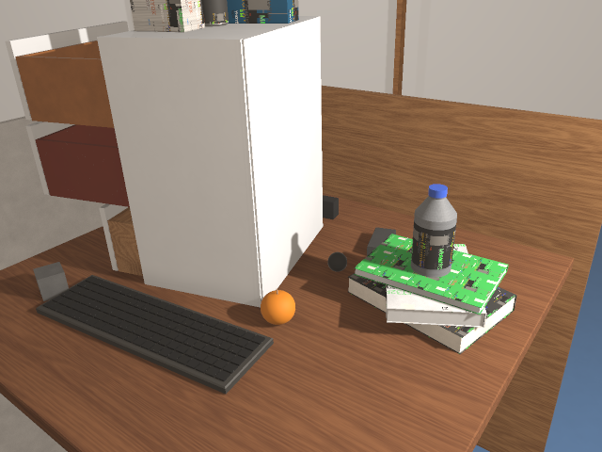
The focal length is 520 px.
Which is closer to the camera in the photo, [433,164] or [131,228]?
[131,228]

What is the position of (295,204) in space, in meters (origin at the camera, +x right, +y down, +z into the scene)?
(-0.010, -0.043, 1.054)

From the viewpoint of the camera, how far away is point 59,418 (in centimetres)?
74.0

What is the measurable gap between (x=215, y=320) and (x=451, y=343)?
39.3 centimetres

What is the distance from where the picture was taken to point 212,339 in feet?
2.83

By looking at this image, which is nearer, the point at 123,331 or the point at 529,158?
the point at 123,331

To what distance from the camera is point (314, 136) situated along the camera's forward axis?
3.629 feet

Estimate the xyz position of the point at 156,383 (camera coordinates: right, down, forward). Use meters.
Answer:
(-0.219, 0.239, 0.796)

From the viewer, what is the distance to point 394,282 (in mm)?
895

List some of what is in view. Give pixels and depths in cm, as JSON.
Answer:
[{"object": "bottle", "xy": [434, 234], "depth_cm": 86.1}, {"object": "block", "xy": [51, 281], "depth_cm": 99.7}, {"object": "keyboard", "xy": [159, 331], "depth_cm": 88.1}, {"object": "ball", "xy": [337, 262], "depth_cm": 104.3}]

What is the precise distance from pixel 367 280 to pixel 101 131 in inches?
26.26

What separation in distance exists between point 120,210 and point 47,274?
182 mm

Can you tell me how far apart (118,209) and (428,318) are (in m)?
0.64

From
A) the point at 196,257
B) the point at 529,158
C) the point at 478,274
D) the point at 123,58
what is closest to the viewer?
the point at 123,58

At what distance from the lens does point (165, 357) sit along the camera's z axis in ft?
2.72

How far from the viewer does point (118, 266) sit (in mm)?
1072

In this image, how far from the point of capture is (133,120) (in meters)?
0.88

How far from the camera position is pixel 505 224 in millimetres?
1413
